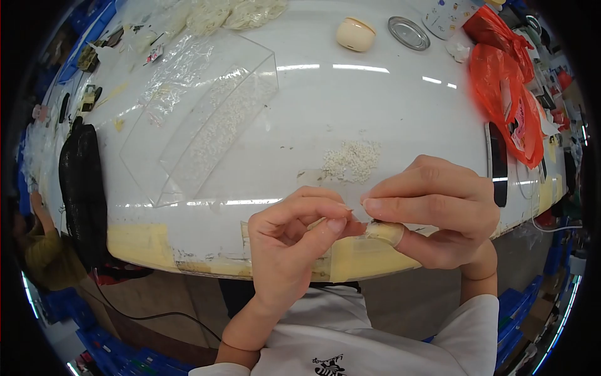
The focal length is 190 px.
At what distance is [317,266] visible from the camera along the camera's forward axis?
0.677 ft

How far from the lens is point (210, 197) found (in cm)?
20.7

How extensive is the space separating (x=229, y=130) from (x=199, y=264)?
6.69 inches

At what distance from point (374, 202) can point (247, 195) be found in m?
0.145

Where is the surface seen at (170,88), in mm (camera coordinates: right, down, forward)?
(-192, -147, 203)

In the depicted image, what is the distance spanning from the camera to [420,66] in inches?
8.15

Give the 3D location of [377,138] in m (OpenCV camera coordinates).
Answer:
(0.089, -0.060, 0.207)

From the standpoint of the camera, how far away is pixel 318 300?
31.9 centimetres

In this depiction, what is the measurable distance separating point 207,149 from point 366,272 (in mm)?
237

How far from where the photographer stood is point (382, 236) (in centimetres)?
10.8

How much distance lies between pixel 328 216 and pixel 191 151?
7.15 inches

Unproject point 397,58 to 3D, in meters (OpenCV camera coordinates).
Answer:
(0.140, -0.191, 0.206)

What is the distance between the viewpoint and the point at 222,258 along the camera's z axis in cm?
20.8

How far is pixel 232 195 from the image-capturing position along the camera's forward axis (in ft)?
0.684

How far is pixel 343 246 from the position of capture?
0.200 meters

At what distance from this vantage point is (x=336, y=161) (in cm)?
20.6
